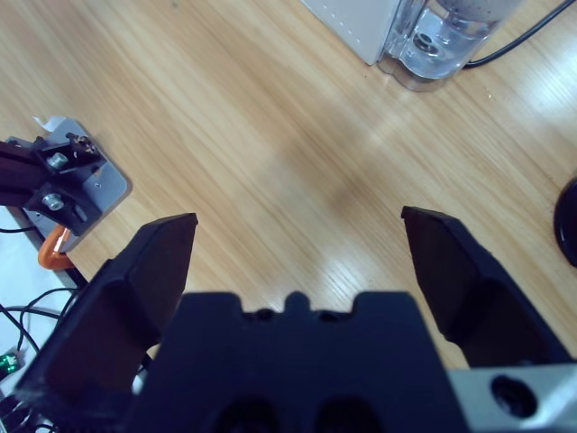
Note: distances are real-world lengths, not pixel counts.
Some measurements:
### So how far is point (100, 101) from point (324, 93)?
About 24.8 cm.

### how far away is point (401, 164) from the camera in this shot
About 27.5 cm.

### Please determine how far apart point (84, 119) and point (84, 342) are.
About 33.7 cm.

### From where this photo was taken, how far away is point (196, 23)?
About 29.2 cm.

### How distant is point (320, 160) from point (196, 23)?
About 20.6 cm.

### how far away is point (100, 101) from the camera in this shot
About 29.5 cm.

